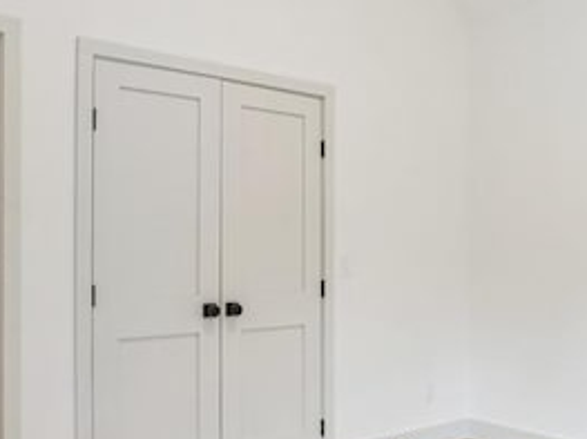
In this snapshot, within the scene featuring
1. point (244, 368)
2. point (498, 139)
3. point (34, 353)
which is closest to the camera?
point (34, 353)

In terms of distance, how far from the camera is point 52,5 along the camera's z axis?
10.2ft

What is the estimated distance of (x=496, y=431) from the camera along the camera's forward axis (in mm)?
4301

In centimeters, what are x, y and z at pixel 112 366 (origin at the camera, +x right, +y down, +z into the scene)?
(-82, 69, 318)

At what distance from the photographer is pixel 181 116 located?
136 inches

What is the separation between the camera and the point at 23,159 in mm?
3011

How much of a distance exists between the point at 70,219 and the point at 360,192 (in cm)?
172

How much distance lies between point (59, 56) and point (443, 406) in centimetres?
310

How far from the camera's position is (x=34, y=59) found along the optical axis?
3.06 m

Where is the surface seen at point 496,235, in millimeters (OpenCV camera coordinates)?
(1359, 108, 4420)

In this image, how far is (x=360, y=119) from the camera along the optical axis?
13.5 feet

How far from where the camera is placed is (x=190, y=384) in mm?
3419

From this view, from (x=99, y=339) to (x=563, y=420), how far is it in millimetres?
2715

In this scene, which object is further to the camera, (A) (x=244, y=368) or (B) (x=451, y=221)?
(B) (x=451, y=221)

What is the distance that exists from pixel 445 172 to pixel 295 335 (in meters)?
1.58

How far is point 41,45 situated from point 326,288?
1.90 meters

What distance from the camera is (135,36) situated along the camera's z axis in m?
3.31

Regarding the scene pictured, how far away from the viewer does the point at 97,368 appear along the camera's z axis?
313 centimetres

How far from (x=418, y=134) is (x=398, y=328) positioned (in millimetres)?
1265

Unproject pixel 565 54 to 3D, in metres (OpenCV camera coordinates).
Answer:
(1.66, -1.00, 4.07)

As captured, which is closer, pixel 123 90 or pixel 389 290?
pixel 123 90

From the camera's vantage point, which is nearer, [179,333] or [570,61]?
[179,333]

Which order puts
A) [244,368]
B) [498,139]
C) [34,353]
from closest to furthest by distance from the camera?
1. [34,353]
2. [244,368]
3. [498,139]
